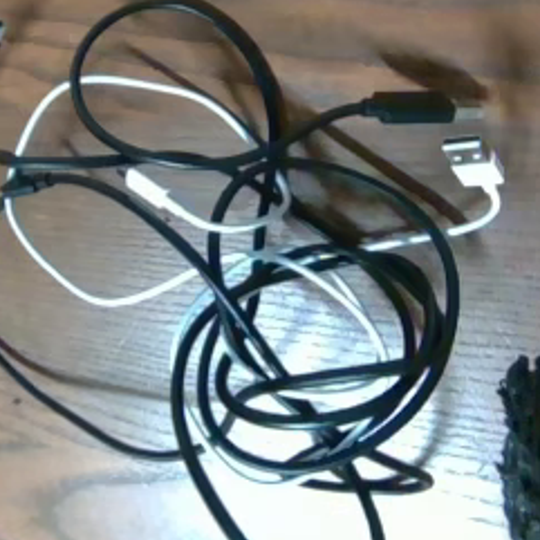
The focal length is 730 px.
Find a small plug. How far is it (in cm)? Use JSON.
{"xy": [473, 157], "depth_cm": 26.0}
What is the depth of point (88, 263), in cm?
36.3
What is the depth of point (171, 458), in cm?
36.4
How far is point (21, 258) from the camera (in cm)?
37.9
